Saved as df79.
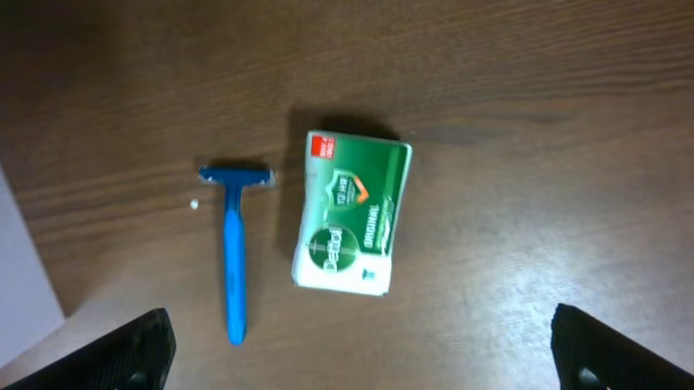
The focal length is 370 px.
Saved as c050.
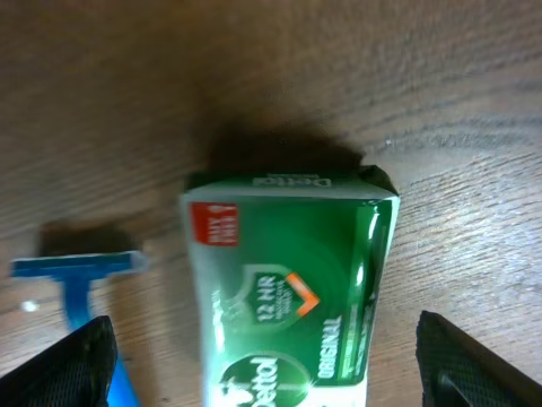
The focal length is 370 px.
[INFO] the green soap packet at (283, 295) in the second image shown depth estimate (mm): 98
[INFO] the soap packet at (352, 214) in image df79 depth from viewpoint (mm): 197
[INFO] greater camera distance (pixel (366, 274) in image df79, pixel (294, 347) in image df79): pixel (294, 347) in image df79
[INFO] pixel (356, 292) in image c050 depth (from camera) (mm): 98
